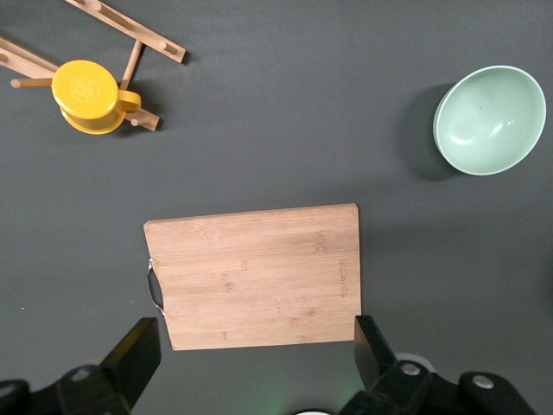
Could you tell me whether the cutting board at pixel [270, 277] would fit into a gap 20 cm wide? No
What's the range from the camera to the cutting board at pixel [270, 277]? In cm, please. 54.0 cm
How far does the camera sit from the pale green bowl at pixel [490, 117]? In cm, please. 45.9 cm
